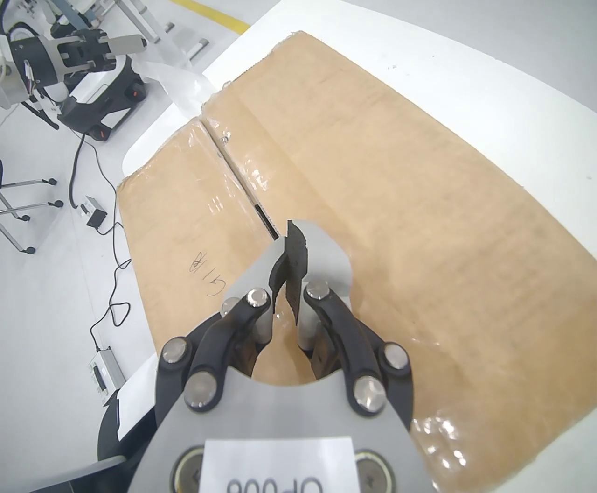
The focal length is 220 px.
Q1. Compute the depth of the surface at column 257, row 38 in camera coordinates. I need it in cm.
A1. 46.4cm

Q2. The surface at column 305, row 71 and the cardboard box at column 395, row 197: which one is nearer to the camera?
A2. The cardboard box at column 395, row 197

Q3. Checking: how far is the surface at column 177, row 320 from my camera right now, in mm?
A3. 151mm

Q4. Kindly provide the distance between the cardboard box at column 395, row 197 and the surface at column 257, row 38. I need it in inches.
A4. 21.7in

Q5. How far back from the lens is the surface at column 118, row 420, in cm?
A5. 64.7cm

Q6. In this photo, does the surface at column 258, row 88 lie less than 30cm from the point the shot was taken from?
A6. Yes

